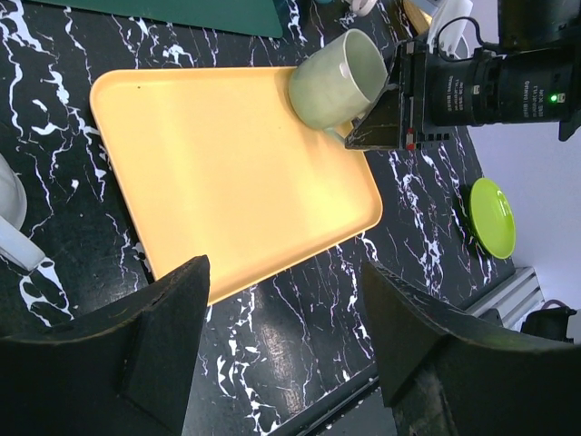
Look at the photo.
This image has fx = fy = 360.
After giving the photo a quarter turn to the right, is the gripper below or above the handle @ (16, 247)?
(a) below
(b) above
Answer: a
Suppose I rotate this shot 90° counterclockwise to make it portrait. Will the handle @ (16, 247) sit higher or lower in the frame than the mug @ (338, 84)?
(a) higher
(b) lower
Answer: b
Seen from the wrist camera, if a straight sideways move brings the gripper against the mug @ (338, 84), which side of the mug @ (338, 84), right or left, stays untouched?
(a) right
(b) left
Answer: a
